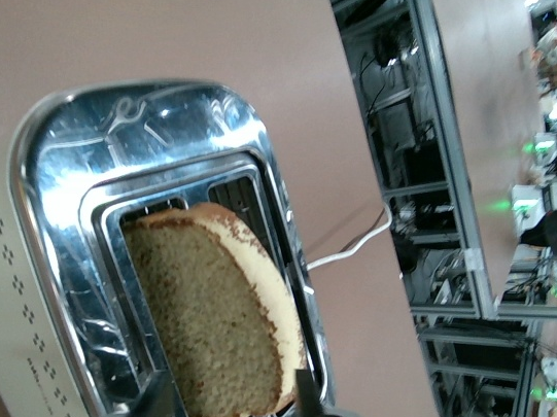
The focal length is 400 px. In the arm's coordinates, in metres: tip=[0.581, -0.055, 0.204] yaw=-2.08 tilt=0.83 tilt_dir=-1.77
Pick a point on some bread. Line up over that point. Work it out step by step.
Bread: pixel (217, 324)
Where the gripper would land: (188, 377)
Offset right in the image ~ 0.001 m
Offset up in the image ~ 0.026 m
Image right, in the arm's axes = (cos(yaw), sin(yaw)) = (cos(-2.08), sin(-2.08)) = (-0.487, -0.873)
Image up, in the arm's axes = (-sin(yaw), cos(yaw)) = (0.873, -0.487)
Move = offset right * image right + offset up * image up = 0.001 * (-0.487, -0.873) + 0.026 * (0.873, -0.487) = (0.022, -0.014) m
Target = tip + move = (0.581, -0.055) + (0.022, -0.014) = (0.603, -0.069) m
Length of the move = sqrt(0.022**2 + (-0.014)**2) = 0.026 m
Lined up before moving (within 0.02 m)? 0.026 >= 0.02, so no
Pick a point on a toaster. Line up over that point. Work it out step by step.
Toaster: pixel (53, 180)
Where the gripper would land: (188, 377)
Offset right in the image ~ -0.064 m
Offset up in the image ~ 0.081 m
Image right, in the arm's axes = (cos(yaw), sin(yaw)) = (cos(-2.08), sin(-2.08)) = (-0.487, -0.873)
Image up, in the arm's axes = (-sin(yaw), cos(yaw)) = (0.873, -0.487)
Move = offset right * image right + offset up * image up = -0.064 * (-0.487, -0.873) + 0.081 * (0.873, -0.487) = (0.102, 0.016) m
Target = tip + move = (0.581, -0.055) + (0.102, 0.016) = (0.683, -0.039) m
Length of the move = sqrt(0.102**2 + 0.016**2) = 0.103 m
Lined up before moving (within 0.02 m)? 0.103 >= 0.02, so no
